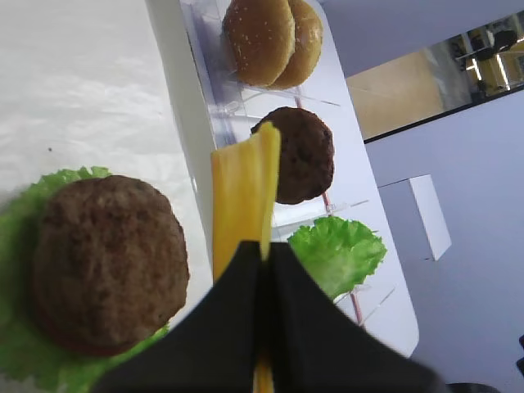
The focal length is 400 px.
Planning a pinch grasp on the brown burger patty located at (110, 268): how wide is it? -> 3.1 inches
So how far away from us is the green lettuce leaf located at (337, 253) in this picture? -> 14.3 inches
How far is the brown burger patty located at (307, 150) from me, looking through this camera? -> 13.9 inches
